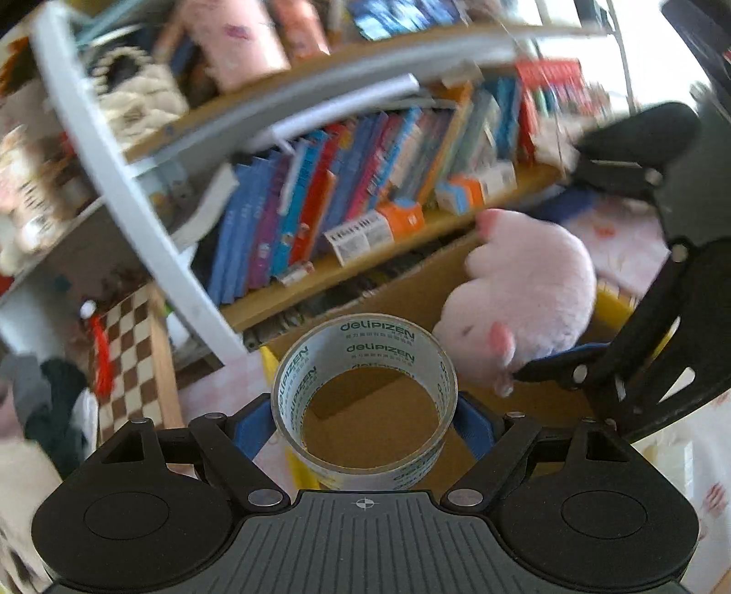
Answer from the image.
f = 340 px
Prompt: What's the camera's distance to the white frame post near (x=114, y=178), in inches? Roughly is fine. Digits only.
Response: 11

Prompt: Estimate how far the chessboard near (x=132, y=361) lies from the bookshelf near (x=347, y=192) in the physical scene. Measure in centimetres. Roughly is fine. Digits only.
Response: 39

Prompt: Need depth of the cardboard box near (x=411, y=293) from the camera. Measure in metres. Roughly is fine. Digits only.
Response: 0.30

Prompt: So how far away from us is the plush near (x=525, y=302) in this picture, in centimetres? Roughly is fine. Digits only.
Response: 15

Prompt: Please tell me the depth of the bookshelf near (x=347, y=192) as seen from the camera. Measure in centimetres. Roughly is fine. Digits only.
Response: 49

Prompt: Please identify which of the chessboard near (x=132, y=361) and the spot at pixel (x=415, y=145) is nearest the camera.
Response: chessboard near (x=132, y=361)

